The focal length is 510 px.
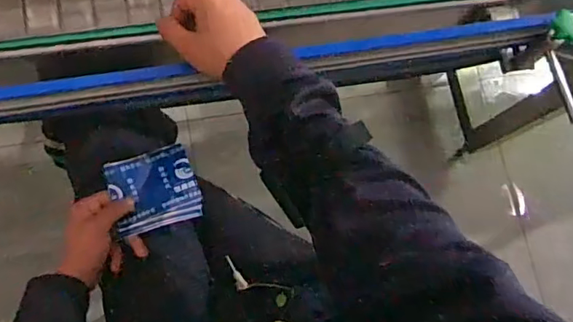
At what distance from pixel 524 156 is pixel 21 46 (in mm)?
1311

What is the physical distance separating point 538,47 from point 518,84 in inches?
35.29

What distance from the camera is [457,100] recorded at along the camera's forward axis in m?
1.35

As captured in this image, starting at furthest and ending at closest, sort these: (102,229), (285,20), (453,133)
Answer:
(453,133), (285,20), (102,229)

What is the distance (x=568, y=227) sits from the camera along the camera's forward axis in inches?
55.58

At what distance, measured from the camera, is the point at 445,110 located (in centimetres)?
137.5

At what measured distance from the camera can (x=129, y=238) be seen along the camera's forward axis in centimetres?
57.6

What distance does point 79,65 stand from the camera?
0.62 m

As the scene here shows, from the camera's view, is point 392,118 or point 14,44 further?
point 392,118

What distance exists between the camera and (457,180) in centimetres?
140.7

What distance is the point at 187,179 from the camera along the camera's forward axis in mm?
603

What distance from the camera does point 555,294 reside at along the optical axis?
138.1 cm

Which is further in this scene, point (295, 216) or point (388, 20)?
point (388, 20)

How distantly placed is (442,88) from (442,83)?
1.4 cm

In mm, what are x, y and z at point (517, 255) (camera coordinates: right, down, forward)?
(609, 249, 1391)

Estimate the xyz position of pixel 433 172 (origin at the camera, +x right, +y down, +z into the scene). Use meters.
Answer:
(0.396, 0.031, 1.410)

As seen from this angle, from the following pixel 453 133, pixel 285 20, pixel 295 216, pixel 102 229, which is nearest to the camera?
pixel 295 216

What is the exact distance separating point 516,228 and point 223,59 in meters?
1.15

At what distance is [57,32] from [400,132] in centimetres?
99.3

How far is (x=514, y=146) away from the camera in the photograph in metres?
1.45

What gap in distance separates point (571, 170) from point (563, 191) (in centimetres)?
6.8

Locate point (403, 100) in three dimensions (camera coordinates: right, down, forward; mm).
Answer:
(315, -164, 1403)
